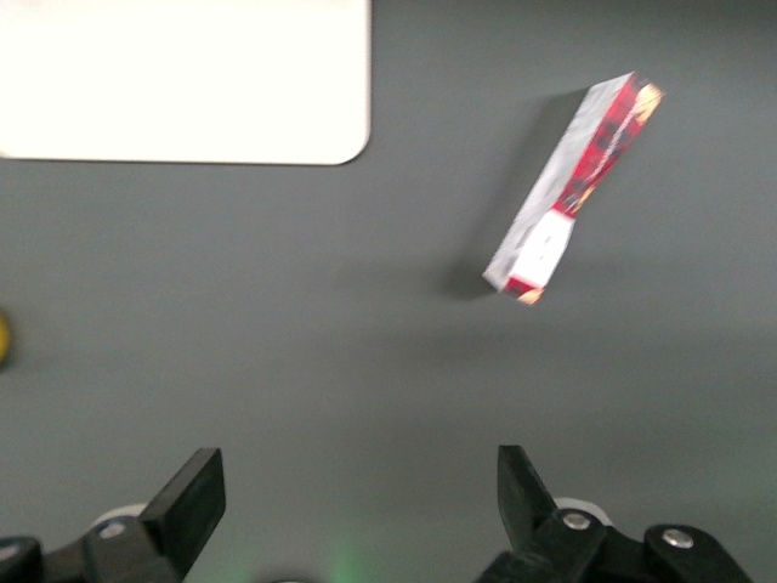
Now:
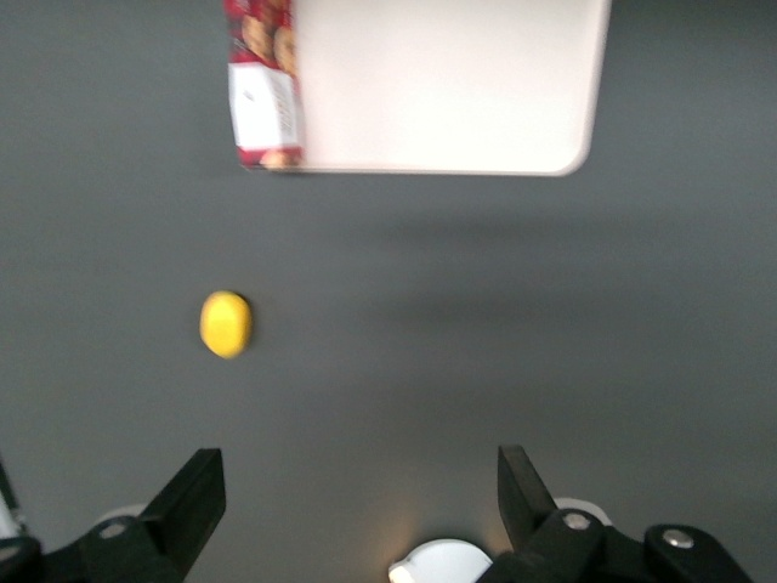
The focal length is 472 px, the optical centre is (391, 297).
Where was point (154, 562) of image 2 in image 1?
on the gripper
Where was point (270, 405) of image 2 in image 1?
[36, 407]
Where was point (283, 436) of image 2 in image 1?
[56, 444]
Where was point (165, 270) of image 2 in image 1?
out of view
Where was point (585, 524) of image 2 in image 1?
on the gripper
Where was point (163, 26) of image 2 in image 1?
out of view
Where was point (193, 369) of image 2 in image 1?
out of view
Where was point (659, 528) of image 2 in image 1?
on the gripper
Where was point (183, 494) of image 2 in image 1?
on the gripper
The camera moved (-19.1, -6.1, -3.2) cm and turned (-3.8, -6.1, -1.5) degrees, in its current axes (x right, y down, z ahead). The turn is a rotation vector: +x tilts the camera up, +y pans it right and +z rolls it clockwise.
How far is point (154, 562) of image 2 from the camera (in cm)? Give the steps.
Same point in image 1: it moves with the camera, so can't triangulate
Estimated depth ≈ 8.7 cm
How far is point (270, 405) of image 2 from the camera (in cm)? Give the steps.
Same point in image 1: (36, 407)
Lens distortion: small
Without the rotation = (36, 407) rotated by (3.8, 6.1, 1.5) degrees = (111, 360)
Disparity in x = 111 - 270 = -159 px
Pixels from centre = 111 - 391 = -280 px
Depth = (focal length * move right - pixels from centre * move ahead) / disparity = (472 * (-19.1) - (-280) * (-3.2)) / (-159) = (-9015.2 - 896) / (-159) = -9911.2 / (-159) = 62.3 cm
